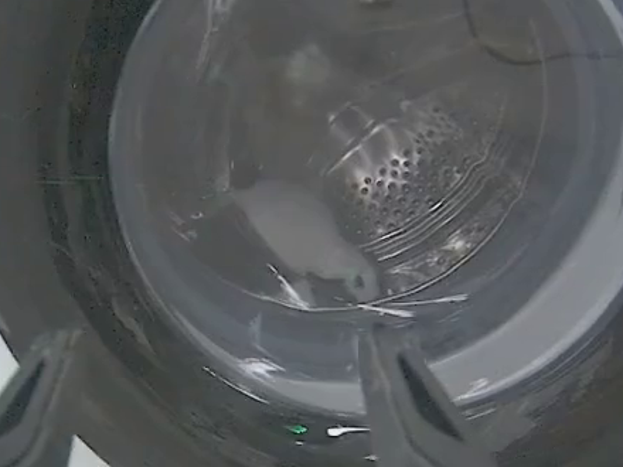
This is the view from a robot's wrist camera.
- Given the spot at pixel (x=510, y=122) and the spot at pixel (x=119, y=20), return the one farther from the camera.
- The spot at pixel (x=510, y=122) is further away.
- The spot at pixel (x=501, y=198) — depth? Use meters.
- Its depth is about 0.482 meters.
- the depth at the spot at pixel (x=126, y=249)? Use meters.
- The spot at pixel (x=126, y=249) sits about 0.457 meters away.
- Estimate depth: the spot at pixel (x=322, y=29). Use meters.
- Estimated at 0.436 meters.
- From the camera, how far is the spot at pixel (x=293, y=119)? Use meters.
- I'd estimate 0.463 meters.
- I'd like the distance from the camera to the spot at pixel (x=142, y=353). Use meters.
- 0.454 meters from the camera.
